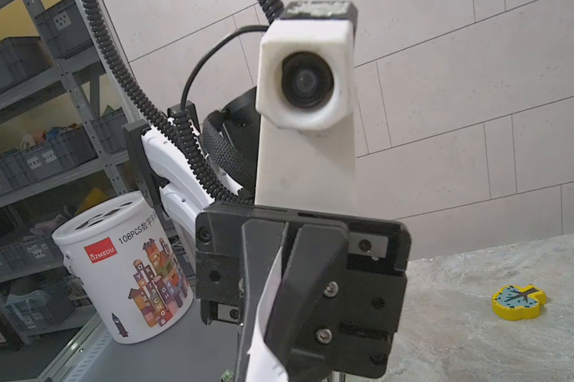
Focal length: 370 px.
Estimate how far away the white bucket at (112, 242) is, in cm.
64.3
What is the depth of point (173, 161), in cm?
36.4
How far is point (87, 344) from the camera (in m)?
0.78
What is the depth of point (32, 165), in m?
2.01
